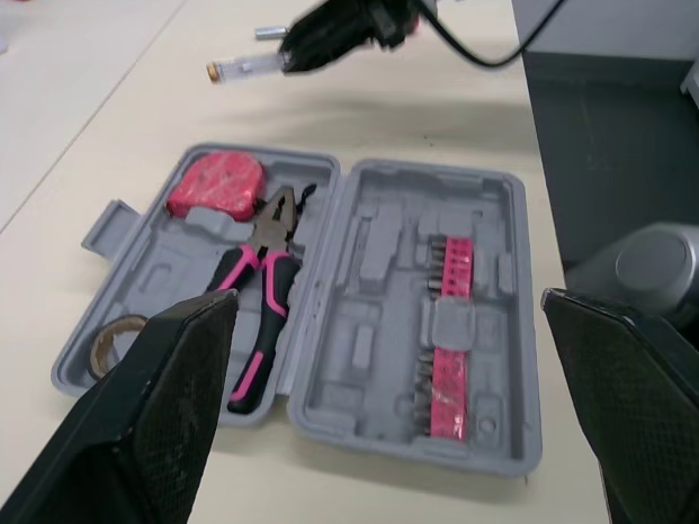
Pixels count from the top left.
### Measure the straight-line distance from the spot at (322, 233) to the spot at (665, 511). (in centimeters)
around 23.1 cm

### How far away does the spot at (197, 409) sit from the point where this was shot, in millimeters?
around 75 mm

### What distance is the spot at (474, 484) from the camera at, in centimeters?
around 20.7 cm

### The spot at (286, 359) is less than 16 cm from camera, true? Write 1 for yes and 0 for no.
0

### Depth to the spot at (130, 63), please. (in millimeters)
around 457 mm

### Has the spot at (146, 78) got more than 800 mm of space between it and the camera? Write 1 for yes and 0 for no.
0

